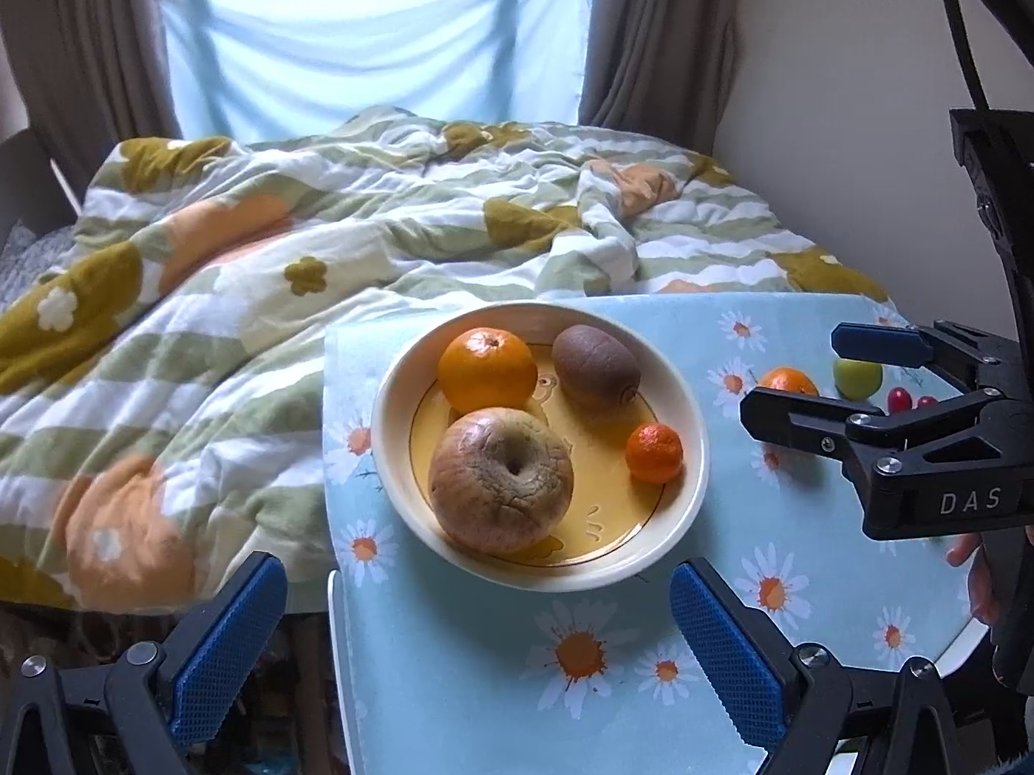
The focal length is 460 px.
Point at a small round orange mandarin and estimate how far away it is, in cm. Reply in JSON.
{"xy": [653, 453], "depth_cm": 24.4}
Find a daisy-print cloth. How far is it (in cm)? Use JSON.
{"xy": [539, 743], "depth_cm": 18.7}
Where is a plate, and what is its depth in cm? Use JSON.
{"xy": [621, 523], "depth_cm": 25.2}
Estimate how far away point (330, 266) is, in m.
0.628
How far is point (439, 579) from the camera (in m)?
0.238
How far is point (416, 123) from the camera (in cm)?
97.9
